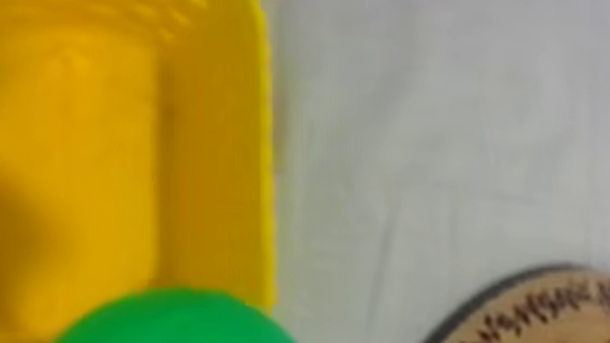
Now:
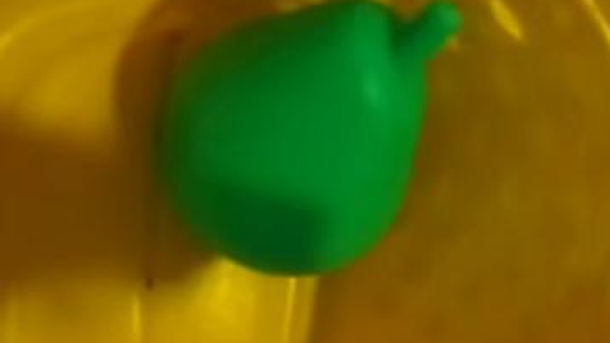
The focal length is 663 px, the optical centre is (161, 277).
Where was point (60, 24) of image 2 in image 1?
[5, 60]
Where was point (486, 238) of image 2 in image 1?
[215, 116]
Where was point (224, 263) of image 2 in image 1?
[102, 177]
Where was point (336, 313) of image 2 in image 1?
[171, 199]
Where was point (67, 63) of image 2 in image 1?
[10, 80]
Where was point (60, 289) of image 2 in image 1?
[14, 198]
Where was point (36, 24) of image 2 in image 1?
out of view
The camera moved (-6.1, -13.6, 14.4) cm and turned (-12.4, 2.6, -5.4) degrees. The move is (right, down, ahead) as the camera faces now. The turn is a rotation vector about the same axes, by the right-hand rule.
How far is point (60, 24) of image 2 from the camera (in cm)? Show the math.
Same point in image 1: (5, 60)
Lens distortion: too large to triangulate
Depth by eye ≈ 17.7 cm
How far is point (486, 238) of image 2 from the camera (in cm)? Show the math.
Same point in image 1: (215, 116)
Lens distortion: too large to triangulate
Depth by eye ≈ 15.7 cm
